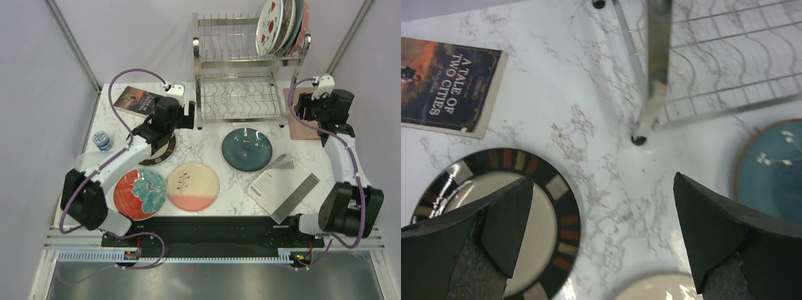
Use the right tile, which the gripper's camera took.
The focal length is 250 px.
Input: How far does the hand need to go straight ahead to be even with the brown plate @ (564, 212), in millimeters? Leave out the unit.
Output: 63
